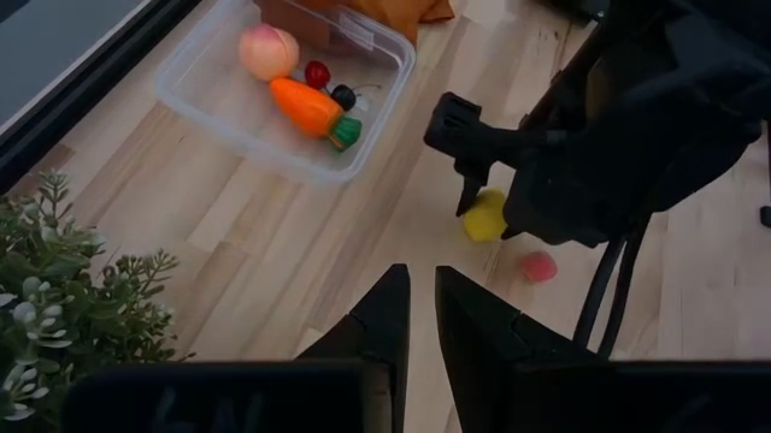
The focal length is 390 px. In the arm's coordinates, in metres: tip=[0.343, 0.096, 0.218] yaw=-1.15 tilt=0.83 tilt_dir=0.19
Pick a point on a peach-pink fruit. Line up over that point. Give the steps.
Peach-pink fruit: at (268, 53)
Spot straight below the gripper: (334, 365)
Offset right in the picture: about -0.081 m
Offset up in the picture: about 0.252 m
Picture right, in the arm's axes = (cos(yaw), sin(yaw)) = (cos(-1.15), sin(-1.15)) = (0.408, -0.913)
Picture up, in the arm's axes = (-sin(yaw), cos(yaw)) = (0.913, 0.408)
Move = offset right * picture right + offset up * picture up = -0.081 * (0.408, -0.913) + 0.252 * (0.913, 0.408) = (0.197, 0.177) m
Target = tip + move = (0.343, 0.096) + (0.197, 0.177) = (0.540, 0.273) m
Distance to move = sqrt(0.197^2 + 0.177^2) = 0.265 m
Lined up to begin with (within 0.02 m)? 0.265 >= 0.02, so no
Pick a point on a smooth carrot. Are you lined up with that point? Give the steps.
Smooth carrot: at (311, 108)
Spot straight below the gripper: (334, 365)
Offset right in the picture: about -0.039 m
Offset up in the picture: about 0.205 m
Picture right, in the arm's axes = (cos(yaw), sin(yaw)) = (cos(-1.15), sin(-1.15)) = (0.408, -0.913)
Picture up, in the arm's axes = (-sin(yaw), cos(yaw)) = (0.913, 0.408)
Move = offset right * picture right + offset up * picture up = -0.039 * (0.408, -0.913) + 0.205 * (0.913, 0.408) = (0.171, 0.119) m
Target = tip + move = (0.343, 0.096) + (0.171, 0.119) = (0.514, 0.215) m
Distance to move = sqrt(0.171^2 + 0.119^2) = 0.208 m
Lined up (within 0.02 m)? 0.208 >= 0.02, so no
